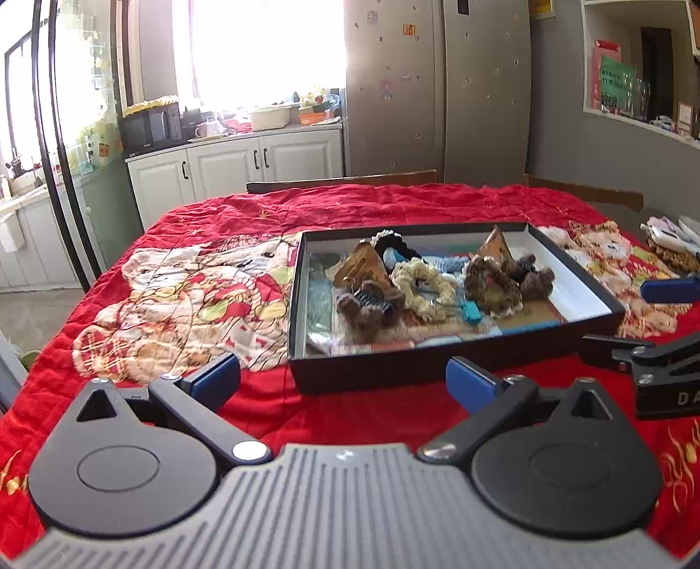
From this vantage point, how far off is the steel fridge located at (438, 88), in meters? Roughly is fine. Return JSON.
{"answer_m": 1.23}

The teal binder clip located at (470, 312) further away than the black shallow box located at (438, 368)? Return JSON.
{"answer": true}

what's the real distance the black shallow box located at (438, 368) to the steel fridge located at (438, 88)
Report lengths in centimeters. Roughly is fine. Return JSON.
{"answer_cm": 140}

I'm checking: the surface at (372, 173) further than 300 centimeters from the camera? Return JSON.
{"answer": false}

